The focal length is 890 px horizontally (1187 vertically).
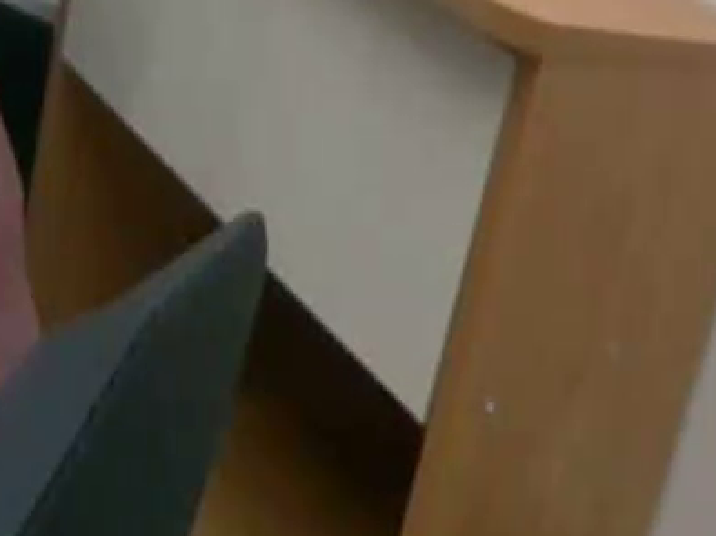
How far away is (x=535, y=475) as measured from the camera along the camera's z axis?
52.8 cm

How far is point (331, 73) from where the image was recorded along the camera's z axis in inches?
18.53

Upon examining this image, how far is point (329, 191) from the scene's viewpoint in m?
0.480

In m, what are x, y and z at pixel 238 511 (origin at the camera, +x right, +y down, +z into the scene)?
(-0.083, 0.135, 0.717)

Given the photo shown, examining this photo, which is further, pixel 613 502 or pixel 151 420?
pixel 613 502

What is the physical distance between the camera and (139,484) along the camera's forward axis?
3.94 inches

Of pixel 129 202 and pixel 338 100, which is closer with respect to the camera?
pixel 338 100

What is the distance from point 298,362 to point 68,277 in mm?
225

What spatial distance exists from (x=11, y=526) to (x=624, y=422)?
0.566 m

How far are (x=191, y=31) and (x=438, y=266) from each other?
0.691 ft

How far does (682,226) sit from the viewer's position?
0.558 meters

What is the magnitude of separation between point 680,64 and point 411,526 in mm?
240

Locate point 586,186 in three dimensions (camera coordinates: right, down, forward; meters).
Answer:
(0.118, -0.031, 0.448)

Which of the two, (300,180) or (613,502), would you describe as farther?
(613,502)

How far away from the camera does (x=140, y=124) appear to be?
604 millimetres

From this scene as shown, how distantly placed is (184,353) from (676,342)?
1.891ft

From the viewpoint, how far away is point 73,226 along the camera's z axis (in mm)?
729

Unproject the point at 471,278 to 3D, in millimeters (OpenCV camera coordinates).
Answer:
(54, 4, 419)

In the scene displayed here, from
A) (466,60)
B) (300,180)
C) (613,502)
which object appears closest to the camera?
(466,60)

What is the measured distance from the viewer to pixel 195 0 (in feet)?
1.796

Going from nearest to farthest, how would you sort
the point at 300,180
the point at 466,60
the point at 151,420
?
the point at 151,420 < the point at 466,60 < the point at 300,180

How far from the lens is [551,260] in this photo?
44.9cm
